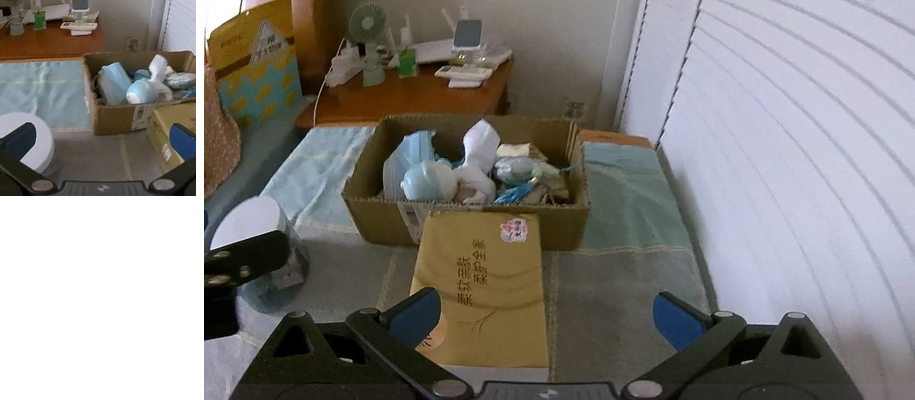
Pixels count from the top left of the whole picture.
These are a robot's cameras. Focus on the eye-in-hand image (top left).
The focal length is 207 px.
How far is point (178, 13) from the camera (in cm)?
82.6
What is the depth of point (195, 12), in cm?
68.6
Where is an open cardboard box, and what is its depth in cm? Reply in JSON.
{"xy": [119, 120], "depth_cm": 29.8}
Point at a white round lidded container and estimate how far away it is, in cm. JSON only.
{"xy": [41, 144], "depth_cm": 21.9}
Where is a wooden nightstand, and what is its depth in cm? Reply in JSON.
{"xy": [39, 45], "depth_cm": 67.7}
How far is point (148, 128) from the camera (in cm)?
31.5
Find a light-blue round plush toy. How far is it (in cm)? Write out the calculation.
Pixel: (140, 93)
Opposite edges: (125, 97), (154, 88)
Apparent span = √((154 - 125)² + (97 - 88)²) = 30 px
Physical span ≈ 4.5 cm
Depth = focal length × physical span / apparent span = 207 × 4.5 / 30 = 31.1 cm
